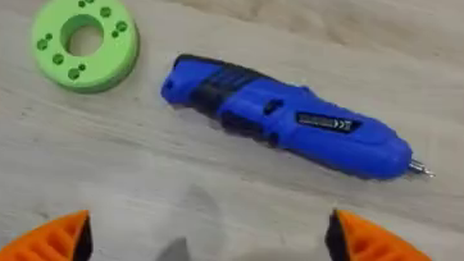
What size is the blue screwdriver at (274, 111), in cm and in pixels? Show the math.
Physical size ~ 22.8 cm
Opposite edges: (169, 74), (425, 165)
Size in pixels = sqrt((425 - 169)**2 + (165 - 74)**2) = 272 px
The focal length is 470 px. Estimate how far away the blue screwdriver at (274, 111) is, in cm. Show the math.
Depth = focal length * physical size / size in pixels = 470 * 22.8 / 272 = 39.4 cm
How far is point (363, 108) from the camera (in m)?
0.408
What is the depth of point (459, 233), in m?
0.394
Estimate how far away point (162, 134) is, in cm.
40.8
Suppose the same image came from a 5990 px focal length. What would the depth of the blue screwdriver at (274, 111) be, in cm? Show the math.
Depth = focal length * physical size / size in pixels = 5990 * 22.8 / 272 = 502.1 cm
